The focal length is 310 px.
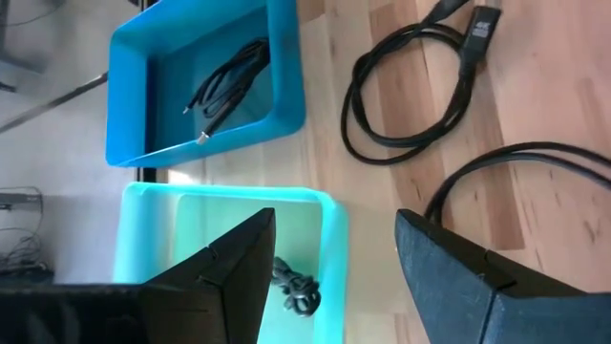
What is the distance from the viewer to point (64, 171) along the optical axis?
7.523 ft

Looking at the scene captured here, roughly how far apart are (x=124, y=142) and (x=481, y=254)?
0.43 meters

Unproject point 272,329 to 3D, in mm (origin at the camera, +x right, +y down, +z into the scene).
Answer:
(-35, 155, 309)

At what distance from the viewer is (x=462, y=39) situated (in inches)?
9.90

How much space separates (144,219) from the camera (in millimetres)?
360

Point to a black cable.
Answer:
(224,86)

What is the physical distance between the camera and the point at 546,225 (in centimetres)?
21.5

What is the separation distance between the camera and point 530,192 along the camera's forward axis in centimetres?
22.1

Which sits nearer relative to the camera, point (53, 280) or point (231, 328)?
point (231, 328)

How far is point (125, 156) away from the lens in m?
0.39

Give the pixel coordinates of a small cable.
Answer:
[297, 286]

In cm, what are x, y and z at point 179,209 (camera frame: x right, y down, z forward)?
(-16.6, 4.5, 39.7)

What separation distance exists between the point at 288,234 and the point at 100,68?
2.58 meters

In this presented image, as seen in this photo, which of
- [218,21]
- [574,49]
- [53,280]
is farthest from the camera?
[53,280]

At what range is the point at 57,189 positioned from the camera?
2.30 meters

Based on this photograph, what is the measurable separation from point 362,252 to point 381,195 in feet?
0.18

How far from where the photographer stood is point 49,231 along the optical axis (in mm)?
2280

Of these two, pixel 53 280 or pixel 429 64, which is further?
pixel 53 280

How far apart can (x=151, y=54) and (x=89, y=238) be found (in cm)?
208.3
